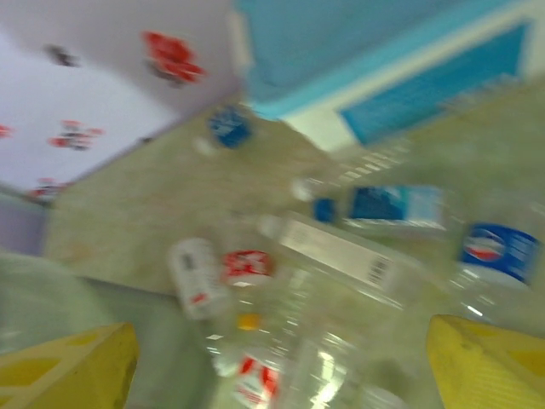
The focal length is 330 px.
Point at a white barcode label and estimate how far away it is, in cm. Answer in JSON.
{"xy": [354, 260], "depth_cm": 35.0}
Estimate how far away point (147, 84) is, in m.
0.61
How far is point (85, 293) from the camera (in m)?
0.30
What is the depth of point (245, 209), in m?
0.52
